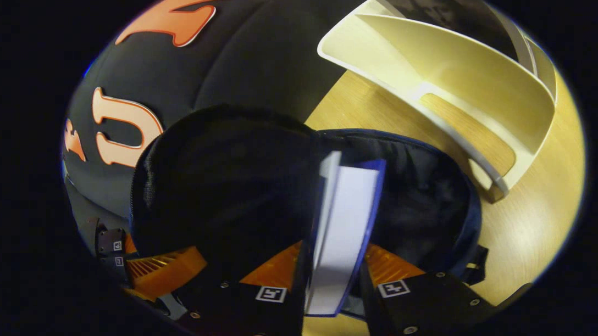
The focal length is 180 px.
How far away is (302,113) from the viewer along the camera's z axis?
0.497 metres

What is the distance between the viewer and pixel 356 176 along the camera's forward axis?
0.089 metres

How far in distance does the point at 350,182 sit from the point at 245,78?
365mm

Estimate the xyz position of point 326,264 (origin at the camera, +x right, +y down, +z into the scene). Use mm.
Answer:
(15, 67, 90)

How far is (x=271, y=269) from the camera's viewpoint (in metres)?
0.091

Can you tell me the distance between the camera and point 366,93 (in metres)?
0.339

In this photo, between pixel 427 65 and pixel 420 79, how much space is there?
3.5 cm

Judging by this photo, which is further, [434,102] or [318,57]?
[318,57]

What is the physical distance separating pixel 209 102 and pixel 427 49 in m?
0.433

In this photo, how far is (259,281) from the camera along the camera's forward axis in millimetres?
74

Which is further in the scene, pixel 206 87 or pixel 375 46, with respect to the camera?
pixel 206 87

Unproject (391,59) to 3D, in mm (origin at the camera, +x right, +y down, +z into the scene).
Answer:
(121, -173, 172)

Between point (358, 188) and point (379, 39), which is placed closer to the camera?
point (358, 188)

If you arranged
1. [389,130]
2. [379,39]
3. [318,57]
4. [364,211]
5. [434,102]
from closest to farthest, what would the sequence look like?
[364,211]
[379,39]
[434,102]
[389,130]
[318,57]

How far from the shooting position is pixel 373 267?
0.086 metres

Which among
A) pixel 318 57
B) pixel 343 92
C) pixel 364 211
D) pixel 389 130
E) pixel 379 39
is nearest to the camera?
pixel 364 211

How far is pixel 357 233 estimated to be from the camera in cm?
8.9

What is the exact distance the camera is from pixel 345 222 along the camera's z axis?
8.9 cm

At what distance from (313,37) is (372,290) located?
467mm

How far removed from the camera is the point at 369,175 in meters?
0.088

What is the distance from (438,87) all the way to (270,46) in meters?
0.336

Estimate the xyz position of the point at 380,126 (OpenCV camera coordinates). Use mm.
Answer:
(150, -90, 294)

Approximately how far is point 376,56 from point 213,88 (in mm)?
325
